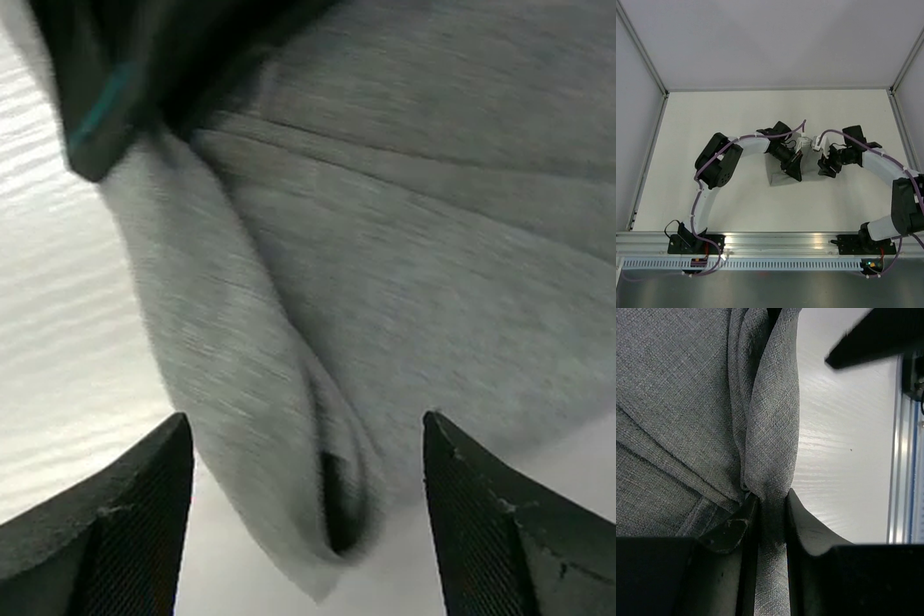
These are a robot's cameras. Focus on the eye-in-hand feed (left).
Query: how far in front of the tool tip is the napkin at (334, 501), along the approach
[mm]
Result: 13 mm or so.
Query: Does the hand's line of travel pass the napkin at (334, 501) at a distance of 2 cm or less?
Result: No
